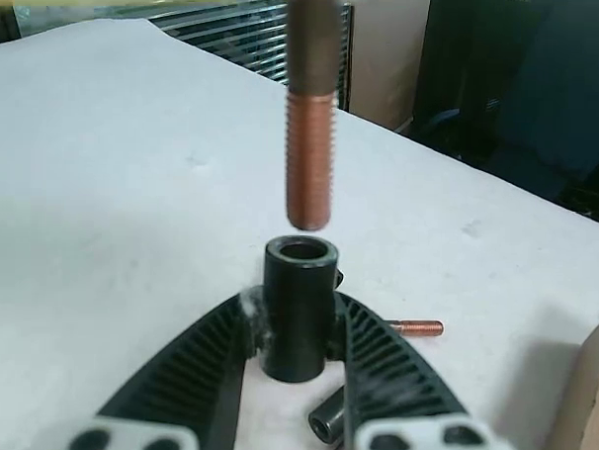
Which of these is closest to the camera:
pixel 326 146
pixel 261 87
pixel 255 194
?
pixel 326 146

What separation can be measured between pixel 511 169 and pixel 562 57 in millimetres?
110

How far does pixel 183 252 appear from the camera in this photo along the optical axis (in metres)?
0.322

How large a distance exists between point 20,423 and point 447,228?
0.312 metres

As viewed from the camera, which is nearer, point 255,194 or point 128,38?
point 255,194

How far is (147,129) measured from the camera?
45.1 cm

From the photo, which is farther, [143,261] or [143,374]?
[143,261]

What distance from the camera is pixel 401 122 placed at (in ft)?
4.969

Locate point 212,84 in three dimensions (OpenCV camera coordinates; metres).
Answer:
(-0.106, -0.170, 0.546)

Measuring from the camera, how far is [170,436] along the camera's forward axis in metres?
0.075

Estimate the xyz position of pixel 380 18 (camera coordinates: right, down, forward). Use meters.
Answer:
(0.212, -0.543, 1.176)

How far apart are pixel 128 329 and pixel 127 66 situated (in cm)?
40.8

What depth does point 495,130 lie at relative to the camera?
0.458 metres

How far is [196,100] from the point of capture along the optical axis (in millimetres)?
510

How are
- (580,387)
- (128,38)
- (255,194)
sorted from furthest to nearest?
(128,38), (255,194), (580,387)

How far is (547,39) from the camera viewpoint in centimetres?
40.2

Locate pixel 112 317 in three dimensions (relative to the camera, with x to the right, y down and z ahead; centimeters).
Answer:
(-11.5, 5.7, 27.6)

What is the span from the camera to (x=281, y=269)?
0.110m

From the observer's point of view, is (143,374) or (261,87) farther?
(261,87)

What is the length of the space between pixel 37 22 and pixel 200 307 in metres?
0.565

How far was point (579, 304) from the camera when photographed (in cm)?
31.1

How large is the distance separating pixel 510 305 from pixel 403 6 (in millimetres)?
1160

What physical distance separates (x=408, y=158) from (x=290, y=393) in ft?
0.929
